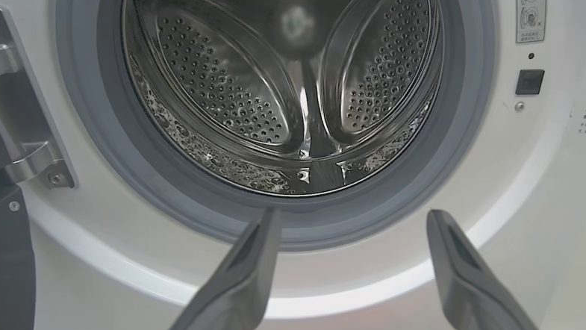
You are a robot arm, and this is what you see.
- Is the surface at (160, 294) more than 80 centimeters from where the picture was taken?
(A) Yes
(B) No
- B
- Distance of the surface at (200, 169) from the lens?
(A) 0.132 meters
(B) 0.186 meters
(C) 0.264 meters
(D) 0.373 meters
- D
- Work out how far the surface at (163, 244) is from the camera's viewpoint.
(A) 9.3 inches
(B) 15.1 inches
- B
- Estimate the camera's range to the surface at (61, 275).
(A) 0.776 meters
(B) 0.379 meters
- B
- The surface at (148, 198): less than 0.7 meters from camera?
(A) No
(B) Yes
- B
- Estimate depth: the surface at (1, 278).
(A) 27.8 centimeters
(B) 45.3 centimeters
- A
